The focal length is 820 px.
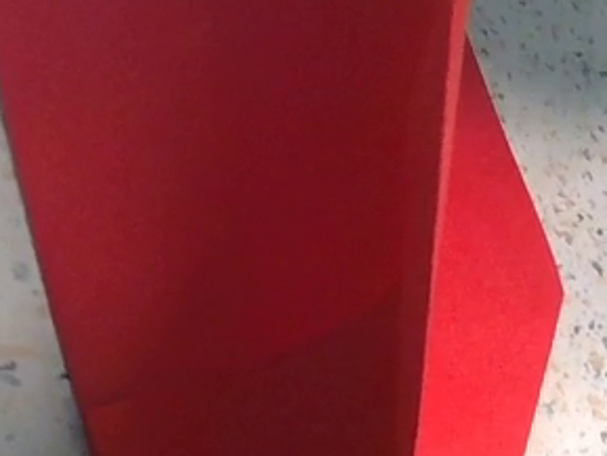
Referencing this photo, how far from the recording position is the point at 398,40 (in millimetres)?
147

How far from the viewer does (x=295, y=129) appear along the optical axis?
13.2cm

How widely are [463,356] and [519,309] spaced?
17 mm

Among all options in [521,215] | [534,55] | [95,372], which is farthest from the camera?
[534,55]

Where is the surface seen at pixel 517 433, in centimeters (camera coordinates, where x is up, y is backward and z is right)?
(-3.5, -13.6, 3.7)

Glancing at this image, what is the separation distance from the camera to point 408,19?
5.90 inches

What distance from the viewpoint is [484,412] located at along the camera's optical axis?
0.134m

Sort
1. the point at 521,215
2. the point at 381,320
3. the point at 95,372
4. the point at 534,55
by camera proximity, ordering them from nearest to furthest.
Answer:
the point at 95,372 → the point at 381,320 → the point at 521,215 → the point at 534,55

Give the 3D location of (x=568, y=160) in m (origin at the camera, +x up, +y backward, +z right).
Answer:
(0.014, -0.170, 0.056)

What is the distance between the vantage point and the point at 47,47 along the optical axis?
11.8 cm

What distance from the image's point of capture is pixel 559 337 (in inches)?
5.90

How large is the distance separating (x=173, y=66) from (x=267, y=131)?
0.017 meters

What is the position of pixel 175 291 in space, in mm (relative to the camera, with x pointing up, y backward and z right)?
(-9, -113, -17)

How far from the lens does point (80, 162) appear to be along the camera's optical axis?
0.375 ft

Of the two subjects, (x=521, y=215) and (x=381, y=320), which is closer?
(x=381, y=320)

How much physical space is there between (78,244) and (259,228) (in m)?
0.026

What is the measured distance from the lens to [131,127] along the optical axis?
0.392ft

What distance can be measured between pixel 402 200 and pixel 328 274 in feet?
0.066

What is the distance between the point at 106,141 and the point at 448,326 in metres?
0.063

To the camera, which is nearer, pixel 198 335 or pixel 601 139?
pixel 198 335

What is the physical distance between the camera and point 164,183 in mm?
119

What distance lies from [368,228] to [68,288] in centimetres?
4.7

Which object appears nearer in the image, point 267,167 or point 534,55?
point 267,167
